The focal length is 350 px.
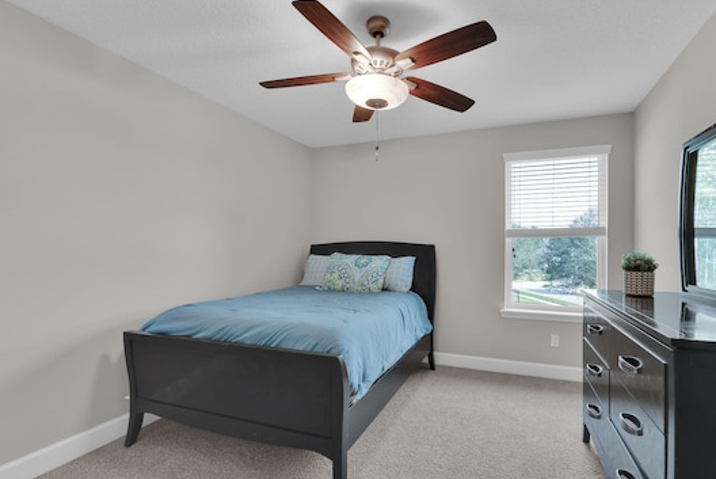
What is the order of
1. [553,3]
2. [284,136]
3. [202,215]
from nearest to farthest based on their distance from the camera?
[553,3], [202,215], [284,136]

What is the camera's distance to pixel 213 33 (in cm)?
209

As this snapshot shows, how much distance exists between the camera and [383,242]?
12.6 ft

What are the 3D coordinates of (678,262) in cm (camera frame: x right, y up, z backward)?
(190, -14, -194)

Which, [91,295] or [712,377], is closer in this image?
[712,377]

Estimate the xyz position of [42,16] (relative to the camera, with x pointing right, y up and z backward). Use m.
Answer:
(-1.67, 1.18, -2.07)

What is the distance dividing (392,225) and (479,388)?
5.93 feet

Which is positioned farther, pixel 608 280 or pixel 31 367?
pixel 608 280

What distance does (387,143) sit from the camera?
3.87 meters

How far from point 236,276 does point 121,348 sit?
105cm

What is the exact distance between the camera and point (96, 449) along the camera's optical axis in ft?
7.32

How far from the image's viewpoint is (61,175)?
7.02 feet

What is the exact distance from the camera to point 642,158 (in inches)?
105

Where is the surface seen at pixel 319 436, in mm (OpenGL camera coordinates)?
(-182, -962, -1730)

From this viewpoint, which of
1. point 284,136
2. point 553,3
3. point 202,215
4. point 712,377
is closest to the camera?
point 712,377

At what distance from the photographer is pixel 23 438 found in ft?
6.44

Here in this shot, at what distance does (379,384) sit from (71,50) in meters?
2.64

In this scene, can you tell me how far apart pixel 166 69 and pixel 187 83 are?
0.64ft

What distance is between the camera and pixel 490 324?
3361 mm

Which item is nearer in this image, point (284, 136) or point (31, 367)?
point (31, 367)

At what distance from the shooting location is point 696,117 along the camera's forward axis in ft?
5.90

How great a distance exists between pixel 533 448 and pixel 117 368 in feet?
8.72

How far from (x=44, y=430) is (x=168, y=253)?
119cm
